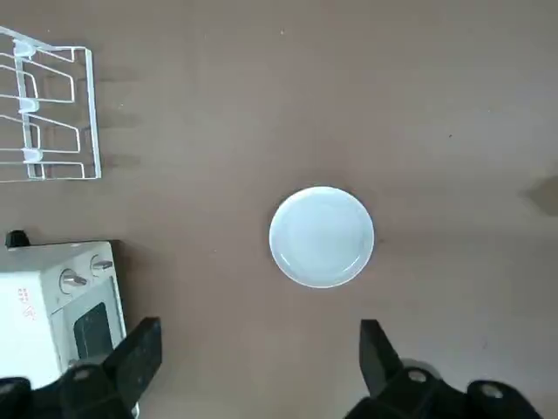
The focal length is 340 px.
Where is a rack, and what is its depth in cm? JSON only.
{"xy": [31, 159], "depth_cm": 47.2}
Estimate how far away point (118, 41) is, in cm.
59.0
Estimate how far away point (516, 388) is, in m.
0.648
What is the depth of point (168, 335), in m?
0.678
